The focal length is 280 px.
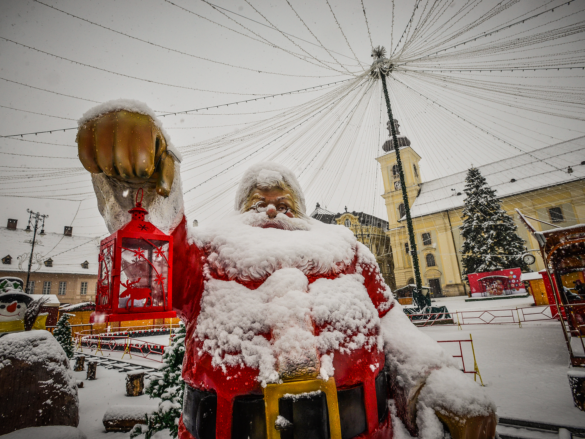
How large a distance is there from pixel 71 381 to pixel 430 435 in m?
3.57

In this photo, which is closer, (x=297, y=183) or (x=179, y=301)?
(x=179, y=301)

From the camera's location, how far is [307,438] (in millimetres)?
1035

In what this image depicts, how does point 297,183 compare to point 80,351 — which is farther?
point 80,351

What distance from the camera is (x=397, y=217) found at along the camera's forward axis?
32.5 meters

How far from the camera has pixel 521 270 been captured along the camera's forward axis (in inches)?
797

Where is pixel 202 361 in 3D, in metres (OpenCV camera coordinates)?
(-0.40, 0.63, 1.23)

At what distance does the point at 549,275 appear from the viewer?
20.1ft

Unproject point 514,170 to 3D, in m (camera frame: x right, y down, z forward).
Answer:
(22.19, -4.89, 28.06)

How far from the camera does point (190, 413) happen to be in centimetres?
128

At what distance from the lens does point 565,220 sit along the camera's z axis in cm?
2456

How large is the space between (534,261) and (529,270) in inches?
102

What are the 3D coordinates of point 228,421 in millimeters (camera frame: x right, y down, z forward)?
(-260, 821, 1131)

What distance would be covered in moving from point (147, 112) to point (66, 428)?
1.85m

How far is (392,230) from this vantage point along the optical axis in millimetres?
30862

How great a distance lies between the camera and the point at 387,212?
1303 inches

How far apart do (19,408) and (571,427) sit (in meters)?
6.30

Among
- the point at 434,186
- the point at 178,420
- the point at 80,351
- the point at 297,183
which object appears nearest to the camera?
the point at 297,183

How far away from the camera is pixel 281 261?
1.37 metres

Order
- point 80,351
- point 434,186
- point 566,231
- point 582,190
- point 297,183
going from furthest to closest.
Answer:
point 434,186 → point 582,190 → point 80,351 → point 566,231 → point 297,183

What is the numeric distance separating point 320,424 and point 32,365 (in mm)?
3182

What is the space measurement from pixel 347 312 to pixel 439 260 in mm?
31550

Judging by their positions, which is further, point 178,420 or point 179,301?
point 178,420
